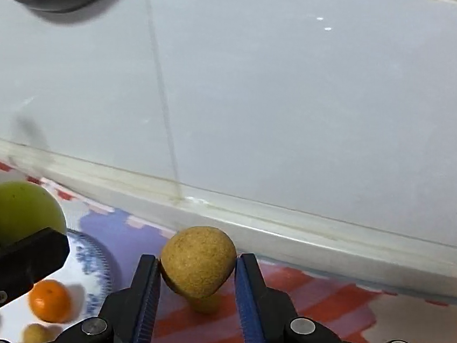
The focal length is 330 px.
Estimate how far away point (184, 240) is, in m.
0.119
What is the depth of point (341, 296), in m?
0.257
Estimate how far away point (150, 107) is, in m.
0.290
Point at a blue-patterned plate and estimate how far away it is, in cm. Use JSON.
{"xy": [102, 261], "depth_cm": 31.4}
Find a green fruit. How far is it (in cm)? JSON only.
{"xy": [11, 217], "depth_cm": 12.1}
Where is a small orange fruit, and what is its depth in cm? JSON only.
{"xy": [51, 300], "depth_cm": 25.5}
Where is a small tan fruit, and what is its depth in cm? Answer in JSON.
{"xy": [198, 261], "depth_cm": 11.4}
